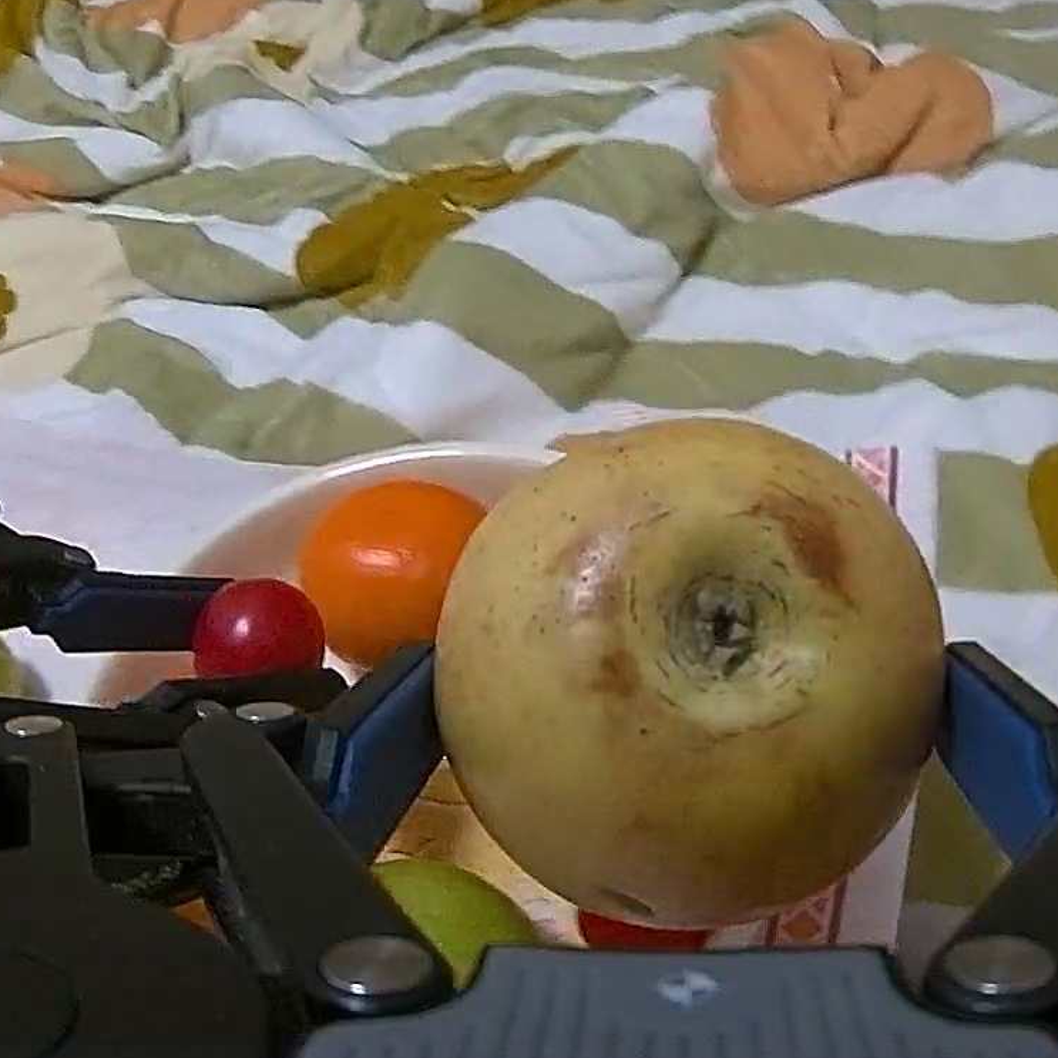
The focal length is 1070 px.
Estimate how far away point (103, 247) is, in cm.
76.8
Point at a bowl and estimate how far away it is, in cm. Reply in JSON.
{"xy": [261, 541], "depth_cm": 30.4}
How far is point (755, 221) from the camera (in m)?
0.752
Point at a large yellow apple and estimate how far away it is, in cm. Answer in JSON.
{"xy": [688, 671], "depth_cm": 10.7}
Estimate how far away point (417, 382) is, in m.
0.602
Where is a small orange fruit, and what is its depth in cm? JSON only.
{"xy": [380, 554], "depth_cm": 27.2}
